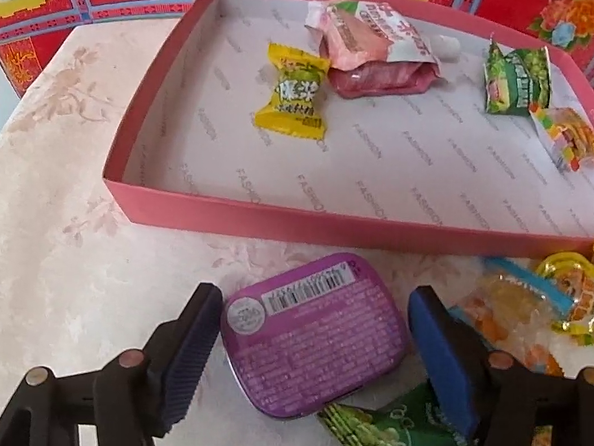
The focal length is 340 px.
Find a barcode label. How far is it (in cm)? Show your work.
Position in the image: (335, 277)
Opposite edges: (265, 305), (352, 271)
Size in the image = √((352 - 265)² + (305 - 271)²) = 93 px
Actual size ≈ 3.2 cm
Depth = focal length · actual size / size in the image = 340 · 3.2 / 93 = 11.7 cm
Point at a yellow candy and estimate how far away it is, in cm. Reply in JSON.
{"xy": [288, 113], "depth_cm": 15.8}
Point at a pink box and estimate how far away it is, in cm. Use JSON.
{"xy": [426, 172], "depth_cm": 16.3}
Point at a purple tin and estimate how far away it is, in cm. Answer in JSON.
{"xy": [306, 336], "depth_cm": 10.4}
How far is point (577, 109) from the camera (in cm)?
20.3
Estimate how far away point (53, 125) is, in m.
0.155
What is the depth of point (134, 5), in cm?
21.0
